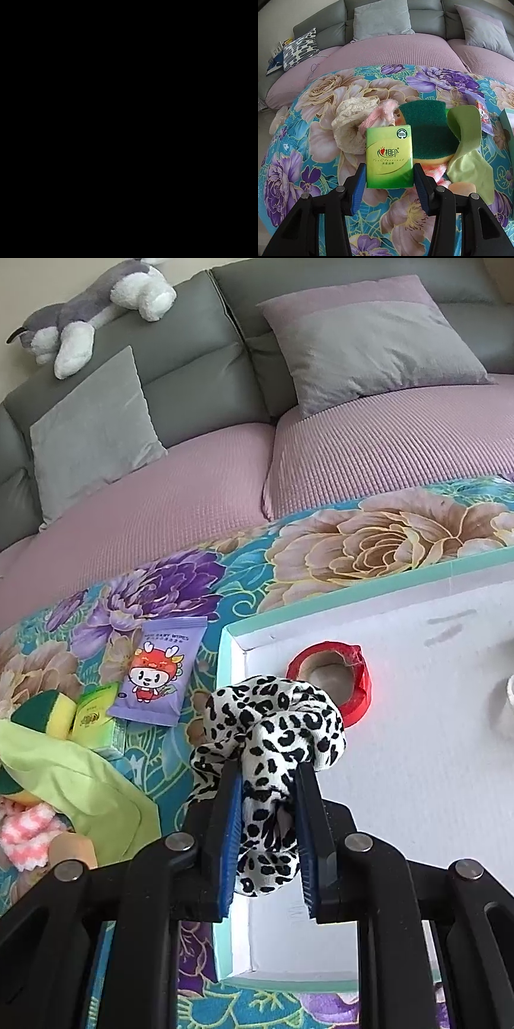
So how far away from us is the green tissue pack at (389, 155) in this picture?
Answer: 11.3 centimeters
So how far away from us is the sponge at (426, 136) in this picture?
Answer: 13.9 centimeters
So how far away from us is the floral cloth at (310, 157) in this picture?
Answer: 20.7 centimeters
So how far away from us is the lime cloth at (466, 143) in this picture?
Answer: 10.3 centimeters
